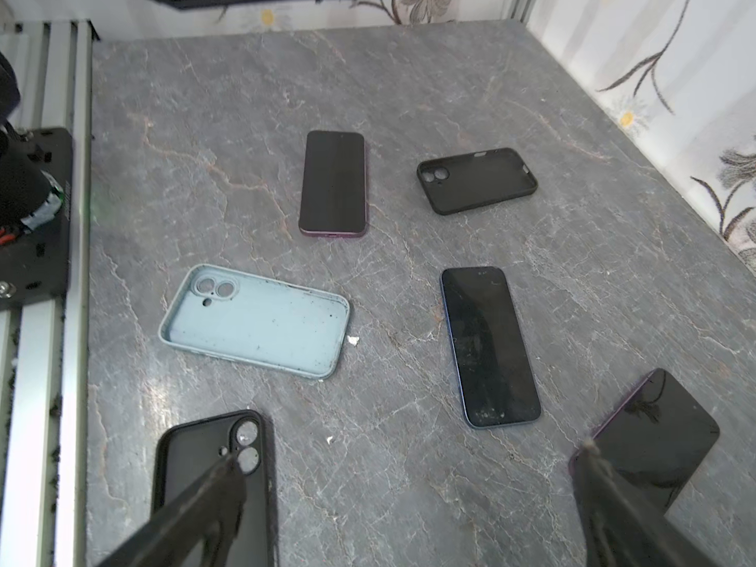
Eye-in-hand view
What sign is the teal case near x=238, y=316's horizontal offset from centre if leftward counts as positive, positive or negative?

positive

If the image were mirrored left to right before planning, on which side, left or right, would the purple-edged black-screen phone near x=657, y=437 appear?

left

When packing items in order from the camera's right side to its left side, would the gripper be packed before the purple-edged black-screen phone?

no

